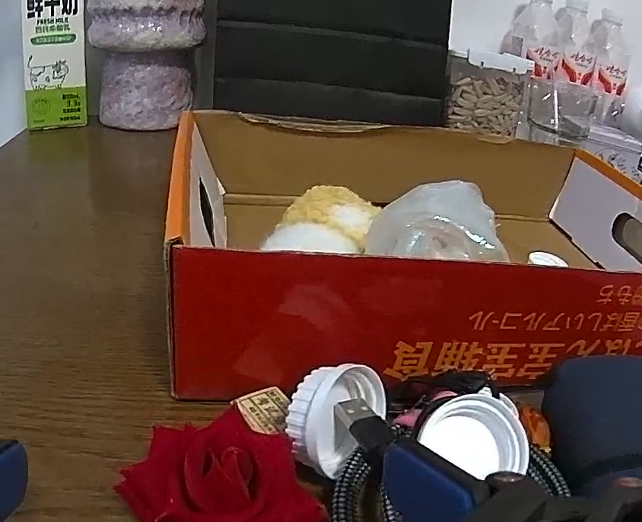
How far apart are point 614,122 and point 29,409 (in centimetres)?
79.2

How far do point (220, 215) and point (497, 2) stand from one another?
0.542 m

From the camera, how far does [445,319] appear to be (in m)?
0.220

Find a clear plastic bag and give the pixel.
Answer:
(440, 224)

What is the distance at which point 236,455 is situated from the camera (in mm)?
155

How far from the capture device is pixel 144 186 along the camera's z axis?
1.450ft

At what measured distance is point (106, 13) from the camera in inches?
20.89

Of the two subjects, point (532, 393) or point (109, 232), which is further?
point (109, 232)

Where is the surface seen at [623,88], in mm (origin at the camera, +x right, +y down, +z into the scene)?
(441, -245, 703)

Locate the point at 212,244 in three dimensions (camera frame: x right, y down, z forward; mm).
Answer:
(-54, -8, 279)

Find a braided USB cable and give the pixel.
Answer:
[363, 506]

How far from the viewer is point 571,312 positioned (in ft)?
0.756

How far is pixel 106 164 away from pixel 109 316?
0.256 meters

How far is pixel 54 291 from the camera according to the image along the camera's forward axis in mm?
289

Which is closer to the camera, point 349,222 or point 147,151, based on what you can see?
point 349,222

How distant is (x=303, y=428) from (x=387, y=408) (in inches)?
1.90

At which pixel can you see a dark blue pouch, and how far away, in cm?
[630,434], 19.0 cm

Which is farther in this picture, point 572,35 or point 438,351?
point 572,35

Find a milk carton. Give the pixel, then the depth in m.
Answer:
[53,34], 0.548 m

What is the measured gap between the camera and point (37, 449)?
0.616 ft

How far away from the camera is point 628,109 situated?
0.708 meters
